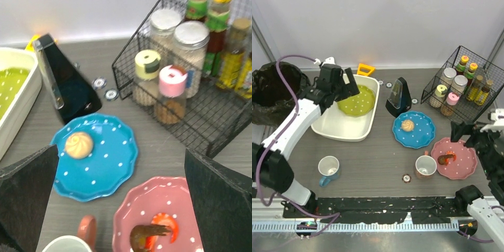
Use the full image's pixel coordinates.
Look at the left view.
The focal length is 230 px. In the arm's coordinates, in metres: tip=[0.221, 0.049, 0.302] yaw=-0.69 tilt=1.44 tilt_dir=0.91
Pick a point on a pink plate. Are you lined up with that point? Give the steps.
Pink plate: pixel (168, 196)
Going straight down, the gripper lands at: (151, 221)
Gap right in the picture ≈ 0.033 m
Gap up in the picture ≈ 0.045 m
Picture right, in the arm's axes = (cos(yaw), sin(yaw)) = (cos(-0.69), sin(-0.69)) = (0.771, -0.637)
Picture up, in the arm's axes = (-sin(yaw), cos(yaw)) = (0.637, 0.771)
Move = gap right × picture right + gap up × picture up = 0.033 × (0.771, -0.637) + 0.045 × (0.637, 0.771) = (0.054, 0.014) m
Target = tip + move = (0.221, 0.049) + (0.054, 0.014) = (0.275, 0.063) m
Distance to move = √(0.054² + 0.014²) = 0.056 m
Lined up (within 0.02 m)? 0.056 ≥ 0.02, so no
